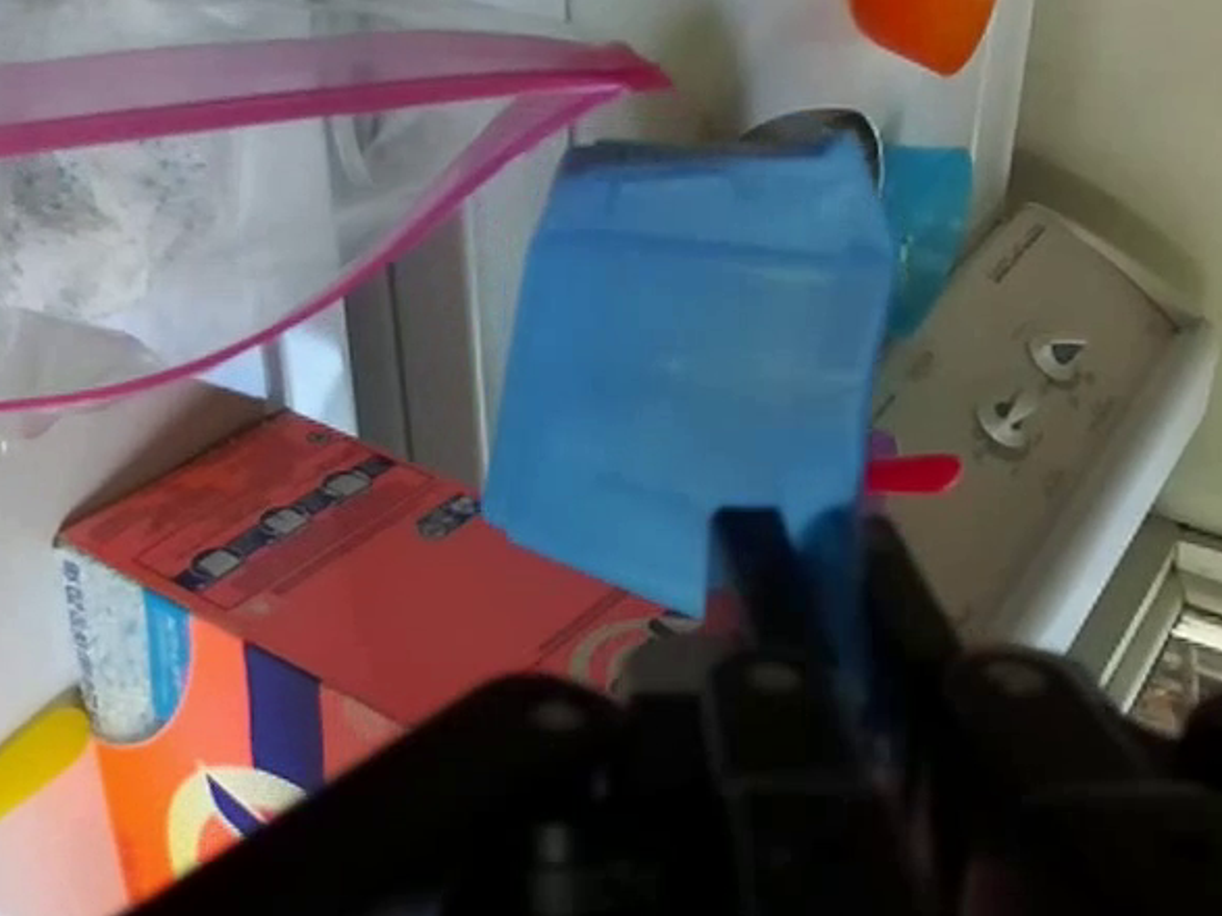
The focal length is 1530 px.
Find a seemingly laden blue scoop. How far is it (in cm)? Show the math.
Position in the image: (704, 344)
Opposite edges: (654, 603), (735, 139)
Apparent size = sqrt((735 - 654)^2 + (603 - 139)^2) = 471 px
Real size: about 5.7 cm
Distance = focal length * real size / apparent size = 1530 * 5.7 / 471 = 18.5 cm
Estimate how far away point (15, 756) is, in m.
0.48
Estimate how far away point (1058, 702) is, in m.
0.12
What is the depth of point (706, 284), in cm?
18.2
